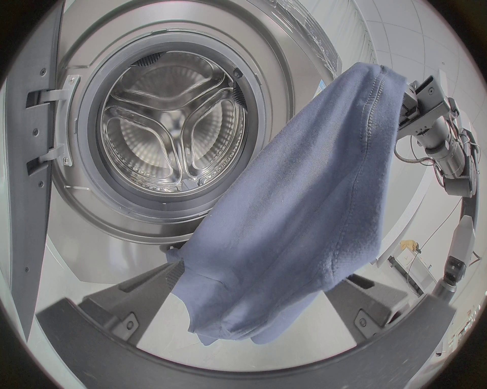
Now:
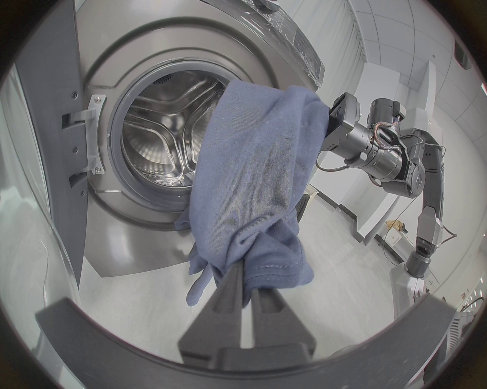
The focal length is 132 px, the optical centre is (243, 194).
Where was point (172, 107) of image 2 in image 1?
[171, 103]
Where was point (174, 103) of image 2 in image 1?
[174, 99]
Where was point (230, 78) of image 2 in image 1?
[227, 54]
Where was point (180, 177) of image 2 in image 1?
[178, 183]
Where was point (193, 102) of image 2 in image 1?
[196, 100]
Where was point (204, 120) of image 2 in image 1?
[206, 121]
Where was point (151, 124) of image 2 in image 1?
[147, 121]
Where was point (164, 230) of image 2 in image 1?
[142, 242]
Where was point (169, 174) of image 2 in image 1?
[165, 179]
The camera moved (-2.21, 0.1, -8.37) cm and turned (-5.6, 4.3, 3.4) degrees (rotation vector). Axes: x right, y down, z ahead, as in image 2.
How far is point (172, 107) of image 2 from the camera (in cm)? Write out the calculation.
In image 1: (171, 103)
Lens distortion: too large to triangulate
Depth ~ 37.4 cm
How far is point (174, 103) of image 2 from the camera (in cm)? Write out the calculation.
In image 1: (174, 99)
Lens distortion: too large to triangulate
Depth ~ 37.0 cm
